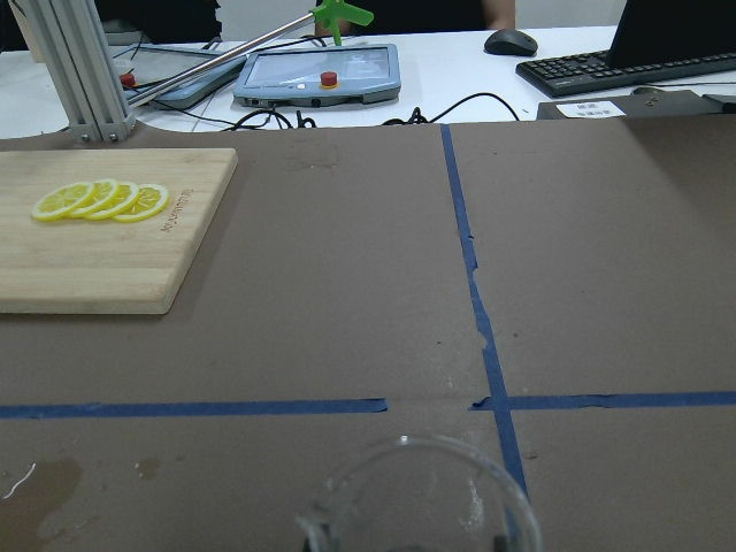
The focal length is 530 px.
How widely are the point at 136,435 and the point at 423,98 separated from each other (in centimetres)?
78.1

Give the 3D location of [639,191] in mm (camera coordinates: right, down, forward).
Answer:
(260, -80, 511)

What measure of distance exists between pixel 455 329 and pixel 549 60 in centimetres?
82.1

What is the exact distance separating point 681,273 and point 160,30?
4.510ft

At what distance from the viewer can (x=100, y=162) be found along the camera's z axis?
56.0cm

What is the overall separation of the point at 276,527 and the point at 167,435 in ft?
0.31

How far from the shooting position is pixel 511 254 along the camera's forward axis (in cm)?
44.6

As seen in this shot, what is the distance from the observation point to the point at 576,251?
44.7 centimetres

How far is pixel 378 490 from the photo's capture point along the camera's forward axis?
28.9 cm

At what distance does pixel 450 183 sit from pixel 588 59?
0.66 meters

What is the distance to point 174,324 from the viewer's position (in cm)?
39.9

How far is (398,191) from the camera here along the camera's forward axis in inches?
20.76

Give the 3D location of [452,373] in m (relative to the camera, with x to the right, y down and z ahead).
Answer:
(0.055, 0.066, 0.355)

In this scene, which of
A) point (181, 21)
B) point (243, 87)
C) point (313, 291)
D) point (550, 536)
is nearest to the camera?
point (550, 536)

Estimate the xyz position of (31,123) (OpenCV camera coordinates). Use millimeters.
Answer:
(-595, -266, 934)

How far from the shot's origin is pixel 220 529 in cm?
28.2

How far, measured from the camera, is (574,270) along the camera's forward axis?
0.43 metres

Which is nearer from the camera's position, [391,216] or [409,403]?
[409,403]

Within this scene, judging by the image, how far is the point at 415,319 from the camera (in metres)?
0.39

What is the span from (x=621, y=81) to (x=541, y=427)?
0.83 m

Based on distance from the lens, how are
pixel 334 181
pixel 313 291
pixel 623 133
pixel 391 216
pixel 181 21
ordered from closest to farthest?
pixel 313 291 < pixel 391 216 < pixel 334 181 < pixel 623 133 < pixel 181 21

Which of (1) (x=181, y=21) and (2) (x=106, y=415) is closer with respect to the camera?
(2) (x=106, y=415)

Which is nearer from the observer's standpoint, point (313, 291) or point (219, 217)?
point (313, 291)
